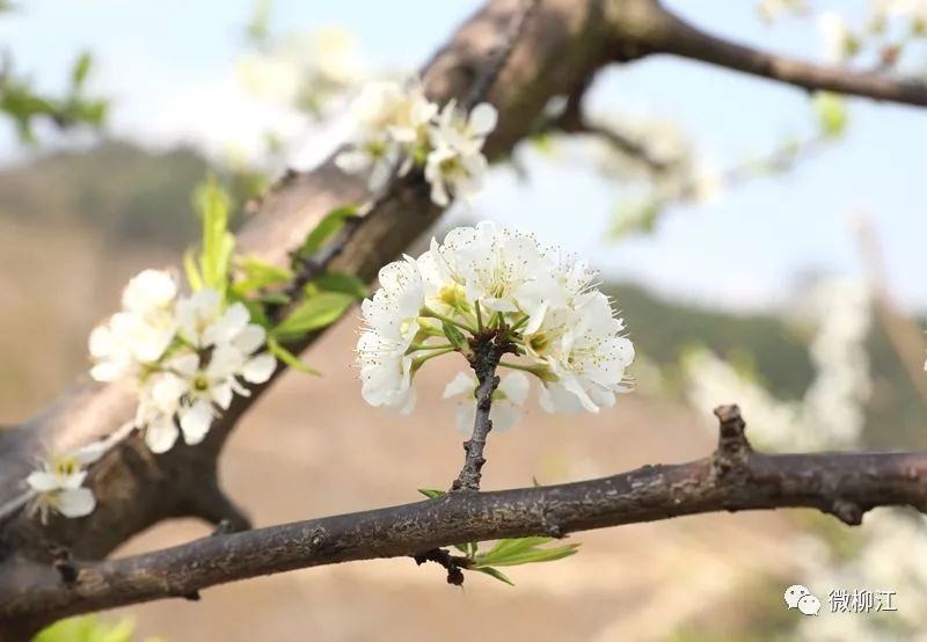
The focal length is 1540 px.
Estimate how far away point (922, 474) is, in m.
0.229
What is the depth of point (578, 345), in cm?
27.6
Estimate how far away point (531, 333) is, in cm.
26.7
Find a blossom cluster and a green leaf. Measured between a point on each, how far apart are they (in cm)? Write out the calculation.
Blossom cluster: pixel (494, 306), depth ≈ 26.5 cm
Green leaf: pixel (214, 235), depth ≈ 39.8 cm
Offset in the image plane ≈ 7.2 cm
Depth offset = 39.8 - 26.5 = 13.3 cm
Straight-line distance = √(offset in the image plane² + depth offset²) = √(7.2² + 13.3²) = 15.1 cm
